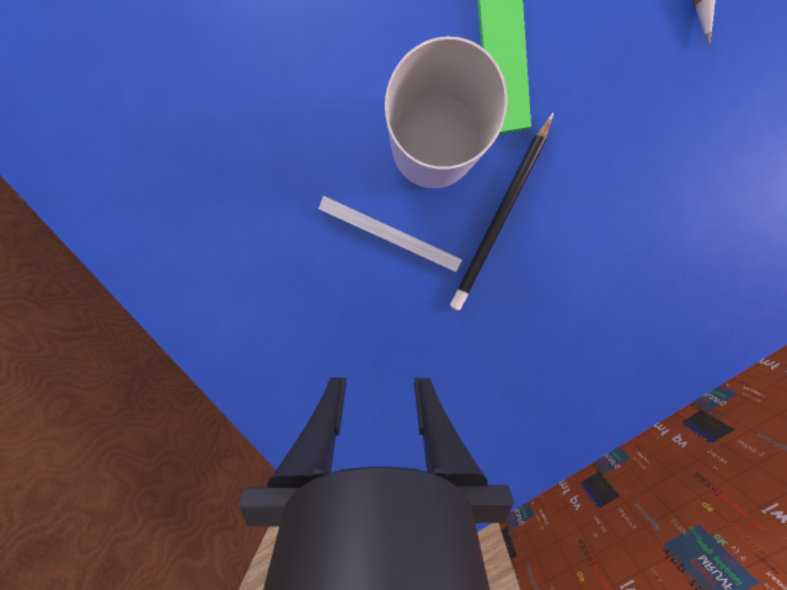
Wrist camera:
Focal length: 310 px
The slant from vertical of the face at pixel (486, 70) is 0°.
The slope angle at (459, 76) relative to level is 90°.
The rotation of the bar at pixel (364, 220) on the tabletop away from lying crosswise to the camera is 24°.
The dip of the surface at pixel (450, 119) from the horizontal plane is 0°.
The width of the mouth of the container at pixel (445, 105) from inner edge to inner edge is 0.051 metres.
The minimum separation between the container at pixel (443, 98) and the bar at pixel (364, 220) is 0.030 metres.
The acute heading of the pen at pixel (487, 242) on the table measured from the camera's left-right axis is 66°.
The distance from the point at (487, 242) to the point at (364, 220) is 0.078 metres.
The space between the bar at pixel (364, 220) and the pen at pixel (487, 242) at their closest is 0.007 metres.
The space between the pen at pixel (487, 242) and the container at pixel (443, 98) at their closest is 0.026 metres.
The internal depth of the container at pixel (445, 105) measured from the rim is 0.050 metres.
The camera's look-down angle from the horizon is 80°.
